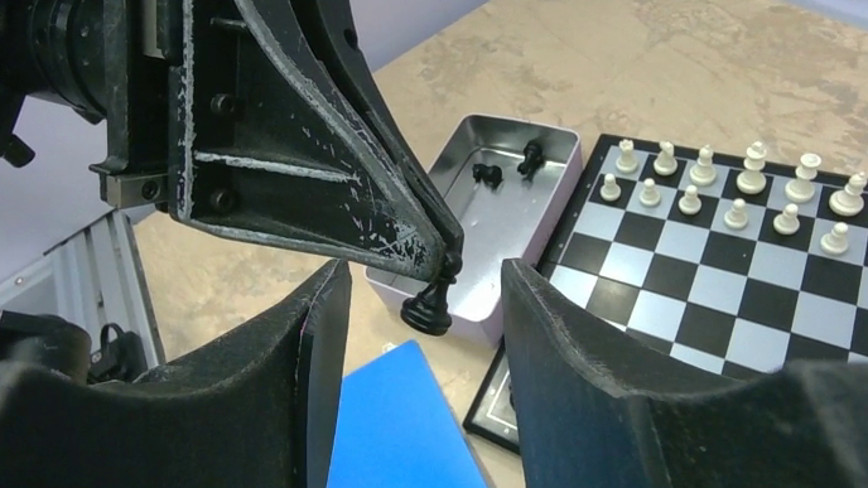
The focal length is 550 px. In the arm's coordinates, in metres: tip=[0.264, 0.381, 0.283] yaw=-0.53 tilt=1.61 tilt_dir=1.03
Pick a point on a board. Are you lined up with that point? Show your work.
Board: at (737, 299)
Spot straight below the gripper: (425, 270)
Error right in the image ~ 0.145 m
Error up in the image ~ 0.112 m (measured in the arm's xy plane; from this camera angle, the point appears below the landing spot)
Image right, in the arm's axes = (cos(yaw), sin(yaw)) = (cos(-0.53), sin(-0.53)) = (0.863, -0.506)
Image up, in the arm's axes = (-sin(yaw), cos(yaw)) = (0.506, 0.863)
Move = error right * image right + error up * image up = 0.145 * (0.863, -0.506) + 0.112 * (0.506, 0.863) = (0.182, 0.023) m
Goal = tip + move = (0.264, 0.381) + (0.182, 0.023) = (0.446, 0.404) m
Distance to move = sqrt(0.182**2 + 0.023**2) = 0.183 m
Lined up (within 0.02 m)? 0.183 >= 0.02, so no
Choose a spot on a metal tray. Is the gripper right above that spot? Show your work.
Metal tray: at (507, 216)
Spot straight below the gripper: (425, 270)
Error right in the image ~ -0.004 m
Error up in the image ~ 0.231 m
Image right, in the arm's axes = (cos(yaw), sin(yaw)) = (cos(-0.53), sin(-0.53)) = (0.863, -0.506)
Image up, in the arm's axes = (-sin(yaw), cos(yaw)) = (0.506, 0.863)
Move = error right * image right + error up * image up = -0.004 * (0.863, -0.506) + 0.231 * (0.506, 0.863) = (0.113, 0.201) m
Goal = tip + move = (0.264, 0.381) + (0.113, 0.201) = (0.377, 0.582) m
Distance to move = sqrt(0.113**2 + 0.201**2) = 0.231 m
Lined up (within 0.02 m)? 0.231 >= 0.02, so no
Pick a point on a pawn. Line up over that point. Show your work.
Pawn: at (611, 191)
Spot straight below the gripper: (425, 270)
Error right in the image ~ 0.084 m
Error up in the image ~ 0.220 m
Image right, in the arm's axes = (cos(yaw), sin(yaw)) = (cos(-0.53), sin(-0.53)) = (0.863, -0.506)
Image up, in the arm's axes = (-sin(yaw), cos(yaw)) = (0.506, 0.863)
Move = error right * image right + error up * image up = 0.084 * (0.863, -0.506) + 0.220 * (0.506, 0.863) = (0.184, 0.147) m
Goal = tip + move = (0.264, 0.381) + (0.184, 0.147) = (0.448, 0.528) m
Distance to move = sqrt(0.184**2 + 0.147**2) = 0.236 m
Lined up to begin with (within 0.02 m)? 0.236 >= 0.02, so no
